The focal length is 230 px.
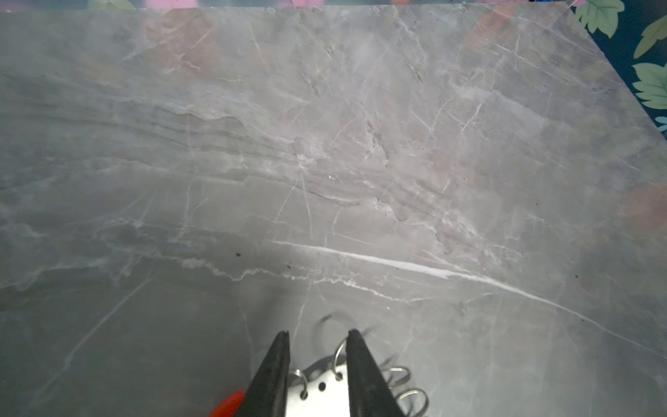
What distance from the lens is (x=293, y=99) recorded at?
6.77 inches

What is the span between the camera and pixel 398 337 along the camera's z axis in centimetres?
14.2

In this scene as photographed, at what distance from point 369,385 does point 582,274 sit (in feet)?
0.822

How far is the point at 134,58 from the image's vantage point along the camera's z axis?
0.487ft

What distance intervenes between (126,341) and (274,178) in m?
0.106

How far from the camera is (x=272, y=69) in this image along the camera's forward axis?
17.5 centimetres

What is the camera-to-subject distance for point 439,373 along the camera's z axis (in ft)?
0.468

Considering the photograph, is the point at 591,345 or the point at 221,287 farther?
the point at 591,345

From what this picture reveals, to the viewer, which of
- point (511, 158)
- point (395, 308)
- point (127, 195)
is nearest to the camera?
point (127, 195)

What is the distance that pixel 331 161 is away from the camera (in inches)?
6.51

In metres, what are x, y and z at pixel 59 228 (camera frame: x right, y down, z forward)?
(-0.127, 0.008, 0.113)

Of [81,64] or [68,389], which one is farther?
[81,64]

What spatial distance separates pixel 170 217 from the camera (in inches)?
5.03

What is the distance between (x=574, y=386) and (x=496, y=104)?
23.0 cm

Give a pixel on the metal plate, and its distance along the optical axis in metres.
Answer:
(319, 397), 0.120 metres

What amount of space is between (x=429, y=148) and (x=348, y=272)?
0.123 m

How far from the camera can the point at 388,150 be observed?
182 mm

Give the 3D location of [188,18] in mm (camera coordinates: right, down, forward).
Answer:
(-94, -131, 168)
